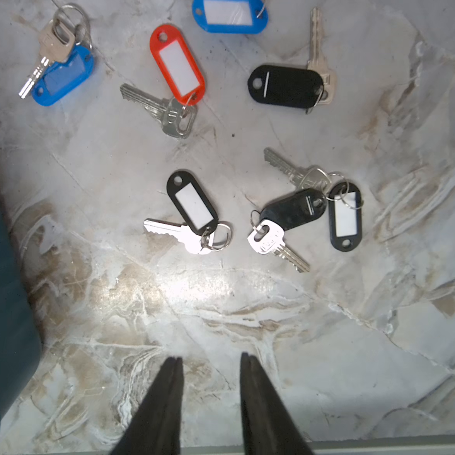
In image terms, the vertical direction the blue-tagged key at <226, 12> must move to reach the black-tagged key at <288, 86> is down.
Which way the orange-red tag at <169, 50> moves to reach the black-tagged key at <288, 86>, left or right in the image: right.
